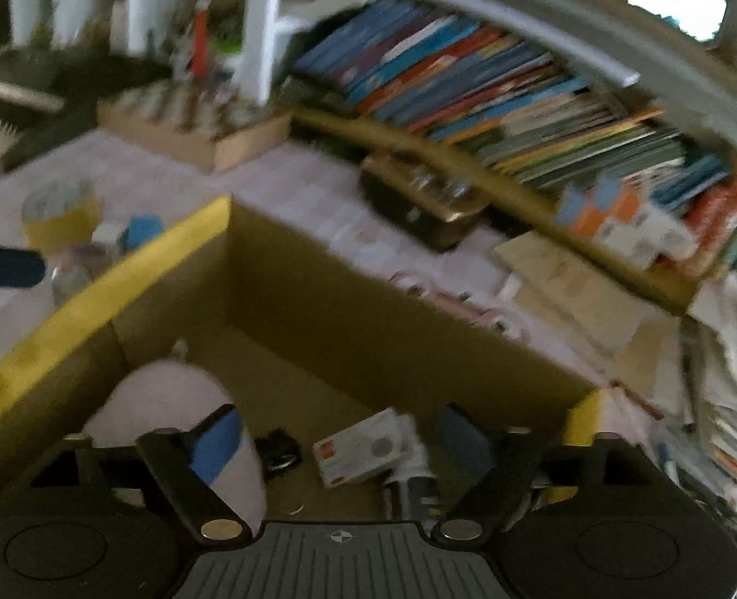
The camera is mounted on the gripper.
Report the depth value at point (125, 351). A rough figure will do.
Approximately 8 inches.

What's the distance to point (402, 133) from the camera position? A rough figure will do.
Somewhere near 21 inches.

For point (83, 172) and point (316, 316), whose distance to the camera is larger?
Point (83, 172).

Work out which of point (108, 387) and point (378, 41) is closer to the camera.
Point (108, 387) is closer.

